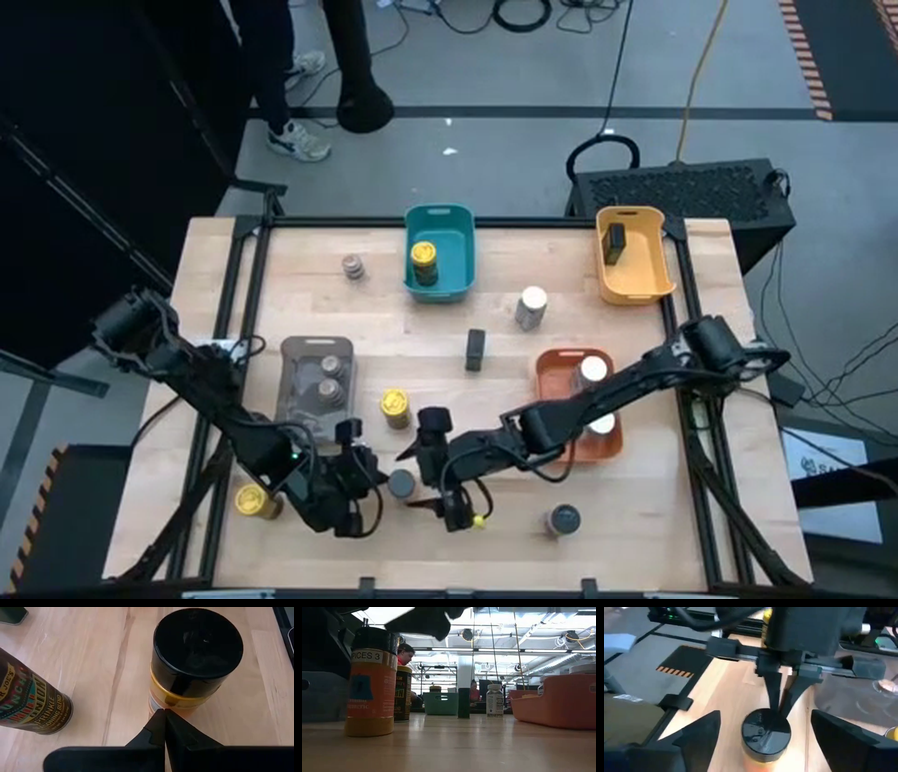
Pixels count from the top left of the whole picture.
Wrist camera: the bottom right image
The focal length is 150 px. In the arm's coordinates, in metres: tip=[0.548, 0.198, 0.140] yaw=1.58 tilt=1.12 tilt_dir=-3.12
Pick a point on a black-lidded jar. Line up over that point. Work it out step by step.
Black-lidded jar: at (765, 735)
Going straight down, the gripper lands at: (764, 732)
Offset right in the image: about 0.001 m
Offset up in the image: about -0.002 m
Image right, in the arm's axes = (cos(yaw), sin(yaw)) = (cos(1.58), sin(1.58)) = (-0.009, 1.000)
Image up, in the arm's axes = (-sin(yaw), cos(yaw)) = (-1.000, -0.009)
Move = offset right * image right + offset up * image up = 0.001 * (-0.009, 1.000) + (-0.002) * (-1.000, -0.009) = (0.002, 0.001) m
Target = tip + move = (0.548, 0.198) + (0.002, 0.001) = (0.550, 0.199) m
Distance to move = sqrt(0.002^2 + 0.001^2) = 0.002 m
Lined up before moving (within 0.02 m)? 0.002 < 0.02, so yes
